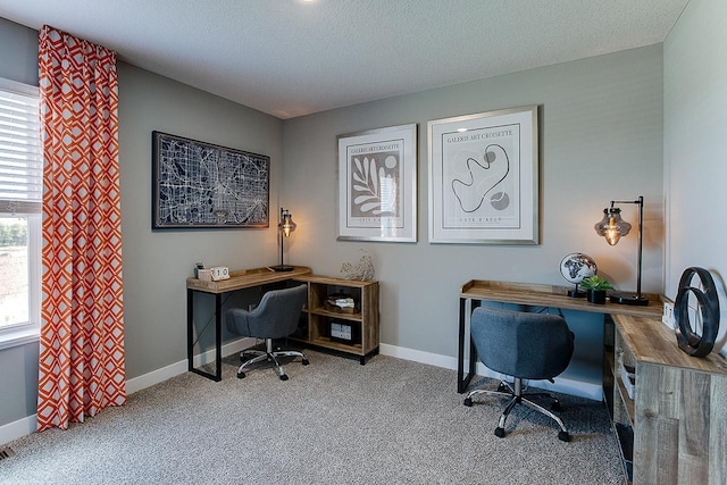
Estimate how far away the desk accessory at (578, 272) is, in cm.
253.9
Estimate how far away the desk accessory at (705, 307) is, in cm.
156.2
